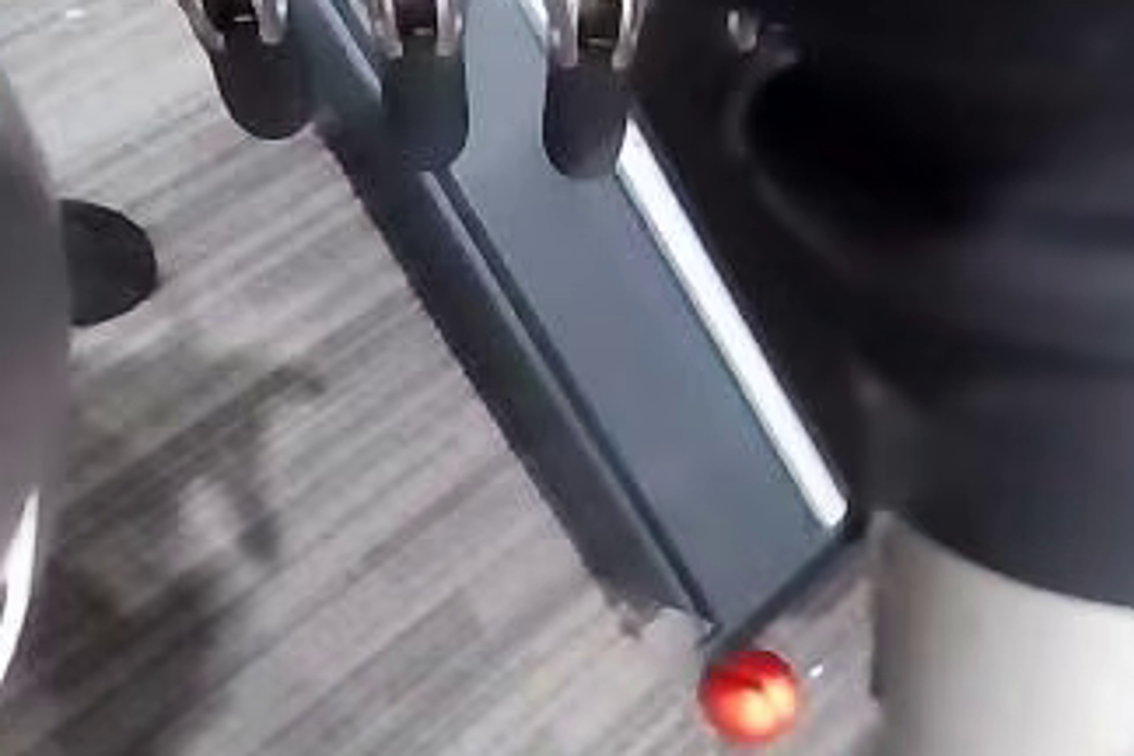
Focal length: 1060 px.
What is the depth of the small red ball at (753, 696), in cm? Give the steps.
True span ≈ 6.2 cm
Endpoints: (701, 696), (799, 696)
Span in the image = 799 - 701 = 98 px
Distance = focal length × true span / span in the image = 1060 × 6.2 / 98 = 67.1 cm
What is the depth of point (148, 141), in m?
0.597
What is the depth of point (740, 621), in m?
0.561
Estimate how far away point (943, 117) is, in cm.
7.2
